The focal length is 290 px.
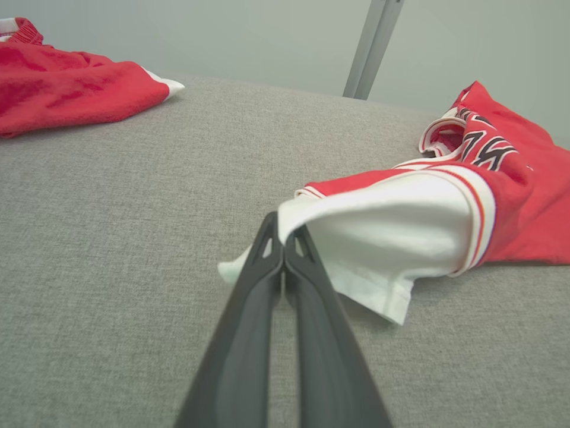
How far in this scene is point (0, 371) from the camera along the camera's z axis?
11.2 centimetres

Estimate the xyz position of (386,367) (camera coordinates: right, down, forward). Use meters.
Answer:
(0.051, 0.076, 0.147)

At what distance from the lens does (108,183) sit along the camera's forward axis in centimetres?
18.9

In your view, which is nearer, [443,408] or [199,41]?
[443,408]

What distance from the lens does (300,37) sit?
20.79 inches

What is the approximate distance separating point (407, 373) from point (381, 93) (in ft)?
1.938

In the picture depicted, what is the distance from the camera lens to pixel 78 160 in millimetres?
199

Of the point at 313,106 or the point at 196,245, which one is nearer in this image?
the point at 196,245

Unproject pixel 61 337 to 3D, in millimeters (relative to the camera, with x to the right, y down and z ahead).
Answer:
(-101, 56, 126)

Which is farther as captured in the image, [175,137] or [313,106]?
[313,106]

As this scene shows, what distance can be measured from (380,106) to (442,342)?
0.971ft

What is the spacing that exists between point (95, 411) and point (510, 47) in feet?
2.662

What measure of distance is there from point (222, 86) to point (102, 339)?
0.286 m

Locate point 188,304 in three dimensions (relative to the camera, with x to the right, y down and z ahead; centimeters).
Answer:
(-4.9, 4.6, 14.7)

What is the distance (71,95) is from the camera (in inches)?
8.44

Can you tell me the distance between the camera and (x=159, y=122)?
25.0cm

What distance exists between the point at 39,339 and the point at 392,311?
0.171 metres

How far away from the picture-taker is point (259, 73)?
566mm

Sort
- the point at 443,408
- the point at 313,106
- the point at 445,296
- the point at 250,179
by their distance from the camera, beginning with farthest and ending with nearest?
the point at 313,106 > the point at 250,179 > the point at 445,296 > the point at 443,408

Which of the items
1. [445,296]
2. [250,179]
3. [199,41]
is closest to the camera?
[445,296]

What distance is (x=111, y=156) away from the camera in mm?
207

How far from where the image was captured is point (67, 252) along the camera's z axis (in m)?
0.151

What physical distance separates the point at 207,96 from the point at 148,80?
0.060 m
